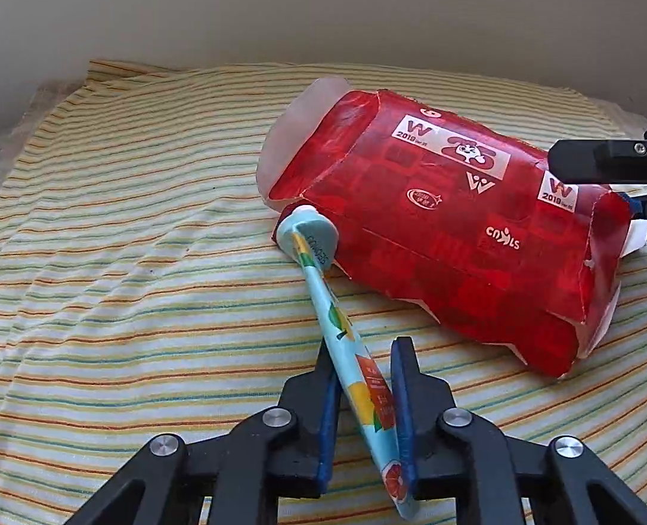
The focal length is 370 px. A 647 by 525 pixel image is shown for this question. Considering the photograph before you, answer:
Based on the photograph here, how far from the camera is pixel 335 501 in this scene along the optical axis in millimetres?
98

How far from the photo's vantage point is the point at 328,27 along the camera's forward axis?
10.79 inches

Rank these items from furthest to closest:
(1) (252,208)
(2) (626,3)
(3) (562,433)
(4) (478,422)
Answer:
(2) (626,3), (1) (252,208), (3) (562,433), (4) (478,422)

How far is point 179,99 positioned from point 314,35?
5.12 inches

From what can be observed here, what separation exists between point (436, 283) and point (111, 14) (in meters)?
0.34

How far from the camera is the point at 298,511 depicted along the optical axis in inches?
3.78

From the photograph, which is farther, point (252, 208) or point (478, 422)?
point (252, 208)

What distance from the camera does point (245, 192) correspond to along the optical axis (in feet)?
0.59

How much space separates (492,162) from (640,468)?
14.8 centimetres

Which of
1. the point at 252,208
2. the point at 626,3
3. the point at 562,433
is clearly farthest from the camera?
the point at 626,3

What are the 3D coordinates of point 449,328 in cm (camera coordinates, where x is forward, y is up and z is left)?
(13.5, -2.6, -4.8)

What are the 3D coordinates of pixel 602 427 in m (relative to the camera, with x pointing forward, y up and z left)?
(0.107, -0.069, -0.111)

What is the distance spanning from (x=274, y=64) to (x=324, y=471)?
29.7 centimetres

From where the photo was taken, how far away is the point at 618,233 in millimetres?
111

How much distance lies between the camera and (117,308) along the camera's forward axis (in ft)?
0.46

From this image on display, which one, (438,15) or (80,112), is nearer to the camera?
(80,112)

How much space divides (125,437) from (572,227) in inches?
7.19

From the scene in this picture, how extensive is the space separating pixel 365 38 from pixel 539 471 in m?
0.33

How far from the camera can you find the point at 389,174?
0.13 metres

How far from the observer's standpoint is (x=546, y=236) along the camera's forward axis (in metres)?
0.12

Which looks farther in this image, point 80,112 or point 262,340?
point 80,112

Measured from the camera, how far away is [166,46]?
0.27 metres

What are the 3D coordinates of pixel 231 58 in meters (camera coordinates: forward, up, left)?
(0.287, 0.181, 0.087)
